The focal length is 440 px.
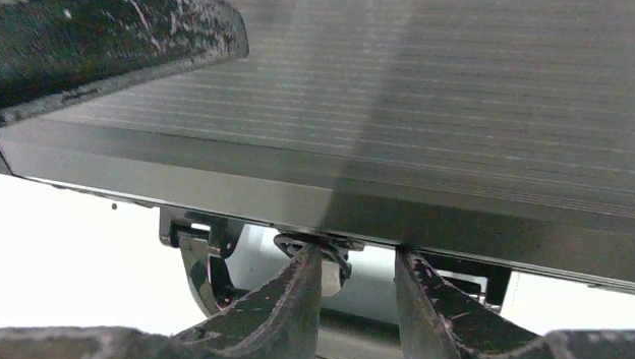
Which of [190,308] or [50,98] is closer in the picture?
[50,98]

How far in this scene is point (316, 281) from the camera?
126 millimetres

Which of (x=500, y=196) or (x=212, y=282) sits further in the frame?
(x=212, y=282)

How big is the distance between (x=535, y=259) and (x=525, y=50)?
0.184 ft

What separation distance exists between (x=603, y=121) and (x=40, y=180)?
0.194m

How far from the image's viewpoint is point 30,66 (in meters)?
0.103

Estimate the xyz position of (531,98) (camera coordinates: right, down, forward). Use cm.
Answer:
(5.6, -2.1, 11.1)

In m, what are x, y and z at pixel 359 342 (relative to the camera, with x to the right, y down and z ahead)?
(0.019, 0.072, 0.189)

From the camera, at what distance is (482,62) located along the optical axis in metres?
0.117

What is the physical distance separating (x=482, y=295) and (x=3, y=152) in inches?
7.44

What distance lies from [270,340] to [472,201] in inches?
2.63

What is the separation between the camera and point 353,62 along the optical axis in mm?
130

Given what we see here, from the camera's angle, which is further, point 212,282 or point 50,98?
point 212,282

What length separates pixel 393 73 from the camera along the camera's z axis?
4.94 inches

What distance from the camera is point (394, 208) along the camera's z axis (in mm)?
121

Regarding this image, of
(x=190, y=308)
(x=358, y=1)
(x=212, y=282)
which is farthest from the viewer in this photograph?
(x=190, y=308)

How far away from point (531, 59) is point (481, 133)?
0.024 metres

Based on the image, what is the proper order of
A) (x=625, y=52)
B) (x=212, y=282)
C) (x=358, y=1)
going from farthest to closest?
(x=212, y=282), (x=358, y=1), (x=625, y=52)

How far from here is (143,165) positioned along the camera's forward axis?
0.150m

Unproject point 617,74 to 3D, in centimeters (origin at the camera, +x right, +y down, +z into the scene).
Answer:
(7.6, -2.7, 10.5)

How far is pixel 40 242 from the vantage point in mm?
292

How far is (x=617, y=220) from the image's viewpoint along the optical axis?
9.8 centimetres
